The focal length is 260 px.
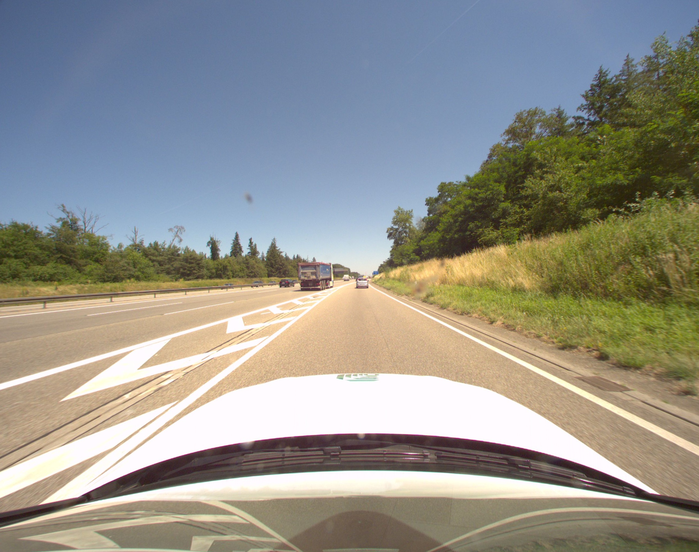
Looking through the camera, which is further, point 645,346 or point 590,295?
point 590,295

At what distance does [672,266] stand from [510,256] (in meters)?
7.48

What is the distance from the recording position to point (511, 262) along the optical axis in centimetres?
1228

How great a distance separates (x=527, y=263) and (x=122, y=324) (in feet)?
52.9

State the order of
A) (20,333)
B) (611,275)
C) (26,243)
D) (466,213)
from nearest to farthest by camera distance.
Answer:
(611,275) < (20,333) < (466,213) < (26,243)

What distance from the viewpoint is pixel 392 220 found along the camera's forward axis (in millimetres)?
68140

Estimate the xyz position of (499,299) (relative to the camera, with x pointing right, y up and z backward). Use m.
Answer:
(5.37, -0.90, -9.66)

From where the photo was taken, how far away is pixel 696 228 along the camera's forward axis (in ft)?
18.6

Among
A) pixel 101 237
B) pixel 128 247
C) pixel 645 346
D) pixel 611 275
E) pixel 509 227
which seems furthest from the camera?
pixel 128 247

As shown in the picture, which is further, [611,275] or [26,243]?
[26,243]

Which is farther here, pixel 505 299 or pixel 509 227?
pixel 509 227

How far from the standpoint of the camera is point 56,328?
856 centimetres

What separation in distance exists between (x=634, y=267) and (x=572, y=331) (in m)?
2.61

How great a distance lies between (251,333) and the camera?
23.5 feet

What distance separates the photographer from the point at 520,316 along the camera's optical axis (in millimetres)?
7318

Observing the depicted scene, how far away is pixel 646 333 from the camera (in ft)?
15.1

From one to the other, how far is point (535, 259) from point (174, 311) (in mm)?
16361

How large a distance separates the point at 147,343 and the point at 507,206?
2713cm

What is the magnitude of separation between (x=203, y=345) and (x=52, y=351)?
10.3 feet

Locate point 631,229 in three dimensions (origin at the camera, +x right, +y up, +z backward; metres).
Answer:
(7.50, 1.20, -7.08)

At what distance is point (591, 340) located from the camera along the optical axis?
15.9ft

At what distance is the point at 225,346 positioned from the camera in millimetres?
5789

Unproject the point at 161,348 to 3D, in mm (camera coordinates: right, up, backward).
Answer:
(-4184, -1592, -5671)
